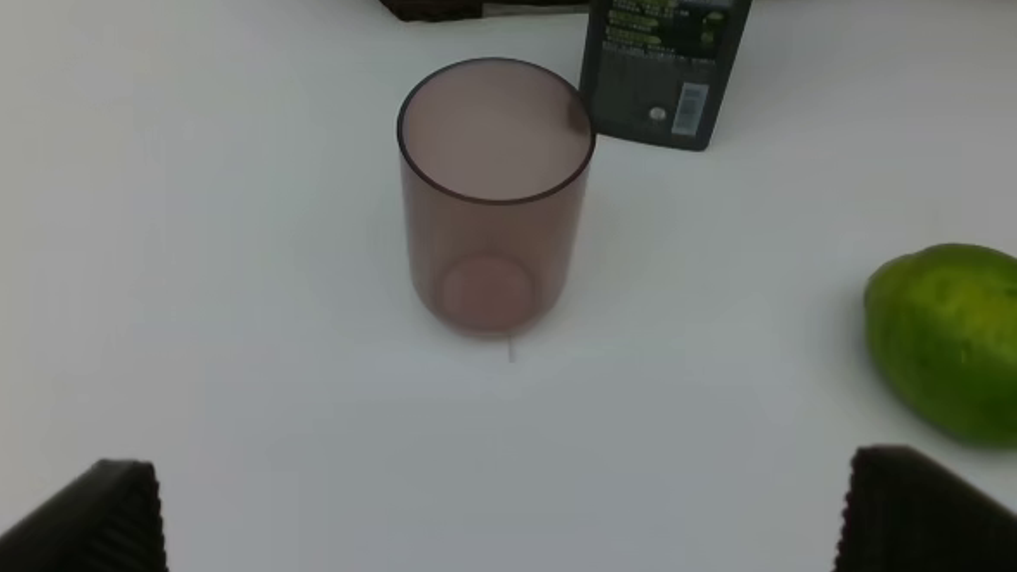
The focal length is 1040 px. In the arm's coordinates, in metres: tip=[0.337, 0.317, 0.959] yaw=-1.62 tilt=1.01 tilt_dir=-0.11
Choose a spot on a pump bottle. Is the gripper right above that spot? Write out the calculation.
Pump bottle: at (672, 52)
Where the gripper would land: below the picture
Error right in the picture ~ 0.101 m
Error up in the picture ~ 0.262 m
Picture right, in the arm's axes = (cos(yaw), sin(yaw)) = (cos(-1.62), sin(-1.62)) = (-0.049, -0.999)
Picture up, in the arm's axes = (-sin(yaw), cos(yaw)) = (0.999, -0.049)
Move = error right * picture right + error up * picture up = 0.101 * (-0.049, -0.999) + 0.262 * (0.999, -0.049) = (0.257, -0.114) m
Goal = tip + move = (0.337, 0.317) + (0.257, -0.114) = (0.594, 0.203) m
Length of the move = sqrt(0.257**2 + (-0.114)**2) = 0.281 m
Lined up (within 0.02 m)? 0.281 >= 0.02, so no
